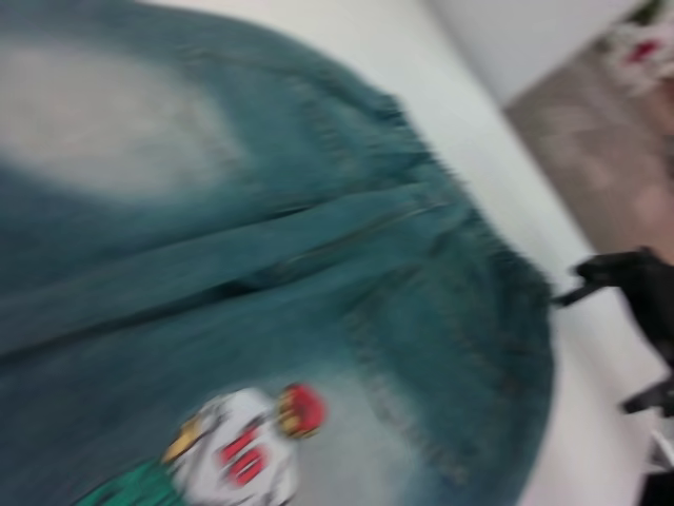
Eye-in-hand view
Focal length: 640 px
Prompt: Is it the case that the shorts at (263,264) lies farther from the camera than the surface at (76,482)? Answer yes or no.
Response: Yes.

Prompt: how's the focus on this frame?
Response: The whole frame is blurry, with no sharp detail.

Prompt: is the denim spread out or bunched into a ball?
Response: It's spread out mostly flat, with some wrinkles.

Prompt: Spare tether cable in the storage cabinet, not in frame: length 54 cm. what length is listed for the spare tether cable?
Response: 54 cm

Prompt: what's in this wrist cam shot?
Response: A faded blue denim garment with an elastic waistband and a cartoon print lies on a white surface, with black gripper parts at the right edge.

